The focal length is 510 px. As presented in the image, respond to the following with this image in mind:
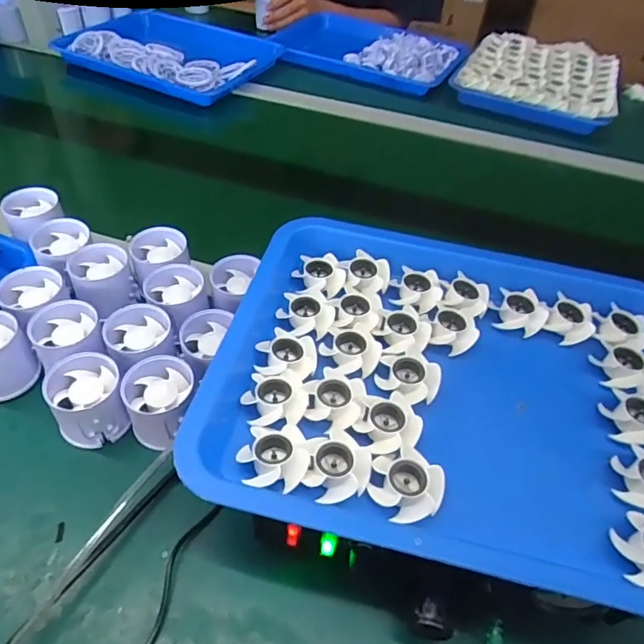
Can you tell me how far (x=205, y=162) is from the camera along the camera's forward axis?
1.11 metres

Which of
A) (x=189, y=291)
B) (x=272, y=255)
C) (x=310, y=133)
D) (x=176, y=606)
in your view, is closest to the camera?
(x=176, y=606)

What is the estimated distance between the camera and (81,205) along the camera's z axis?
1114 millimetres

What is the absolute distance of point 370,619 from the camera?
12.84 inches

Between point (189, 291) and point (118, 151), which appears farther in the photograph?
point (118, 151)

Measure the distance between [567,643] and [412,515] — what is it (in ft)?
0.47

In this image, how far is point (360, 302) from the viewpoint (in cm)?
39.8

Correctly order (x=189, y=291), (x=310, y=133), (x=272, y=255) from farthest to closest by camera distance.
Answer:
(x=310, y=133) > (x=189, y=291) > (x=272, y=255)

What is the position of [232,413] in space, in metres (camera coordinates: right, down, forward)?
(-0.058, 0.060, 0.333)

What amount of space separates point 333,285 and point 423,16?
1104 mm

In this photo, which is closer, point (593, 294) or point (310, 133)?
point (593, 294)

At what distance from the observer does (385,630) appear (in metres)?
0.32

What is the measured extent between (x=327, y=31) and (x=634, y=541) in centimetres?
106.9

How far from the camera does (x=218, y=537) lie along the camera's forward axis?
1.161ft

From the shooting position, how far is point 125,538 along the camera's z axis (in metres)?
0.35

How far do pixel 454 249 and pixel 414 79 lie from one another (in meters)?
0.56

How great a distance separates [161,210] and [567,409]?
100.5cm

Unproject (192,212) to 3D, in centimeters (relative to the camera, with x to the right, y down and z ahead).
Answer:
(-29.7, -25.0, 116.7)

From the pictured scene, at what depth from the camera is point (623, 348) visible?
387 mm

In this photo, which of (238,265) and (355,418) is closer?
(355,418)

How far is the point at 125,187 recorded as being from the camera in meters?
1.12

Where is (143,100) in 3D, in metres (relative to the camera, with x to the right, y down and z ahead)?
(-0.295, -0.367, 0.844)

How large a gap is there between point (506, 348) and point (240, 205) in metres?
0.87
